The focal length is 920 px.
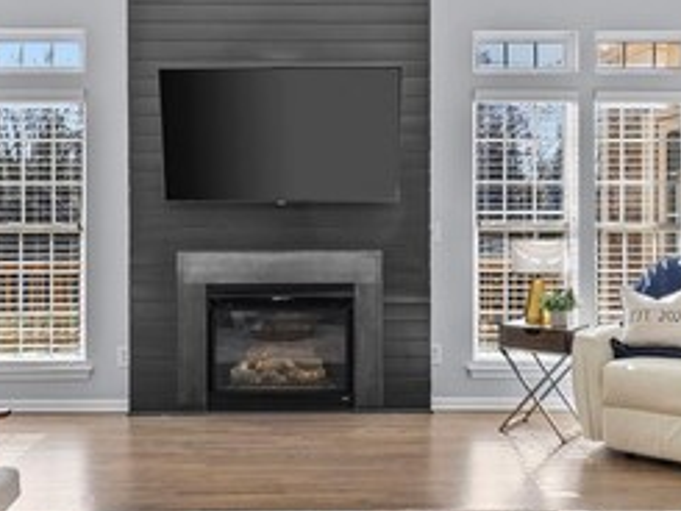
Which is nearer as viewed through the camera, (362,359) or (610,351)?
(610,351)

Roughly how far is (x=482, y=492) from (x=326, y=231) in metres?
2.20

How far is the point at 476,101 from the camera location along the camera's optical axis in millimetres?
6045

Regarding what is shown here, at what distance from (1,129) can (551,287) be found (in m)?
3.75

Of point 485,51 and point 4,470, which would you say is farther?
point 485,51

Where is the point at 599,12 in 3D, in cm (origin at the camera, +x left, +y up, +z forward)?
(-170, 161, 605)

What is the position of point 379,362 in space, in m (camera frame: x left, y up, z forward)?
(-0.25, -0.68, 6.02)

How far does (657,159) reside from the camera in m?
6.20

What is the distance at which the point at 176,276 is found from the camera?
594 centimetres

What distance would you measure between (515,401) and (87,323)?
2.82 metres

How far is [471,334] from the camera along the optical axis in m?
6.09

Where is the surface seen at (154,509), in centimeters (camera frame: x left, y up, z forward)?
(82, -111, 408)

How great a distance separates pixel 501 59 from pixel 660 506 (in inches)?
122

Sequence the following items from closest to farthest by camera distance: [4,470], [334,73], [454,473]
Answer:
[4,470]
[454,473]
[334,73]

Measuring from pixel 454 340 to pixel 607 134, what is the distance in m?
1.71

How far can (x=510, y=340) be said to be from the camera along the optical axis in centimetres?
545

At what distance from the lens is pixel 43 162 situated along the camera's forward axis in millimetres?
5950

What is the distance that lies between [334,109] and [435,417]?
6.69 feet

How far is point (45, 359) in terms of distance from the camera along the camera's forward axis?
598 cm

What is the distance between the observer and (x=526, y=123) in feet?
20.1

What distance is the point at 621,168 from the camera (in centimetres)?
617

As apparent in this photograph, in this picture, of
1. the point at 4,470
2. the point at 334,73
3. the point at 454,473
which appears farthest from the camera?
the point at 334,73

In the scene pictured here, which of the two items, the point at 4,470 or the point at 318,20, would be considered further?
the point at 318,20
